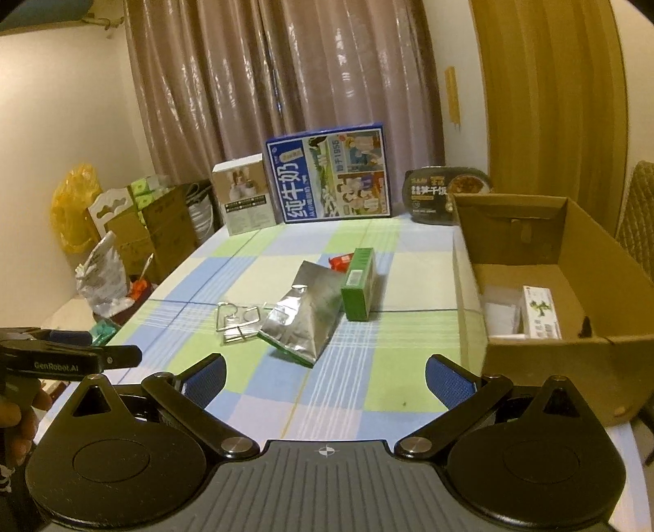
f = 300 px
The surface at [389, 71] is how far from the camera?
About 122.8 centimetres.
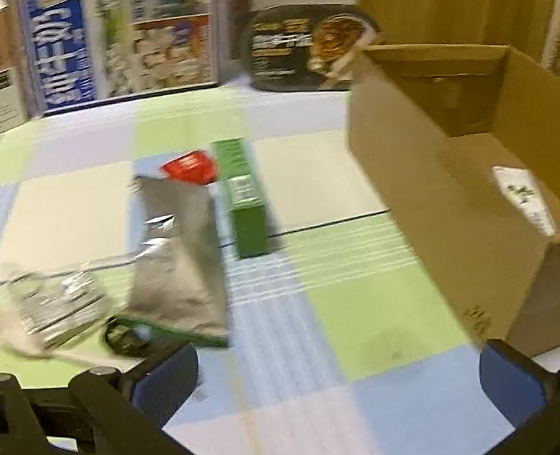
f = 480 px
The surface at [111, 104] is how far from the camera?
About 67.3 centimetres.
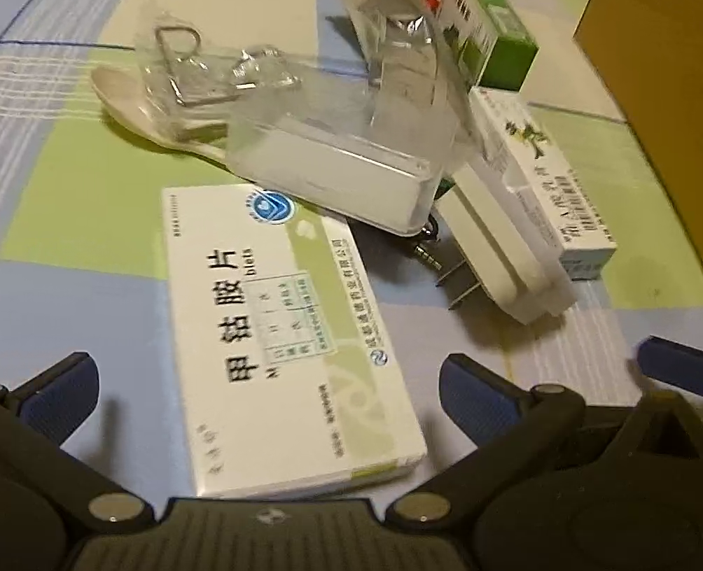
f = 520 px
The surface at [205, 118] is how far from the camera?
About 23.3 centimetres.
